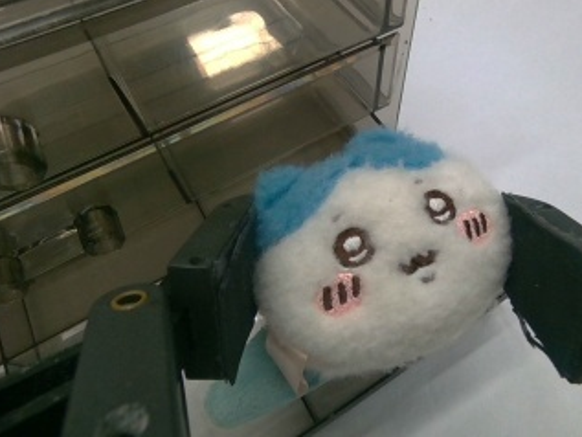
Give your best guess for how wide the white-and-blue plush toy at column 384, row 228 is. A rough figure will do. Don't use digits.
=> Five centimetres
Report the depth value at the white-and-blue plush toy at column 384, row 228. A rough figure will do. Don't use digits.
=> Eight centimetres
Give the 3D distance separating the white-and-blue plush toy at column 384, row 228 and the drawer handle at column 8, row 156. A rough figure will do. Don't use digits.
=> Seven centimetres
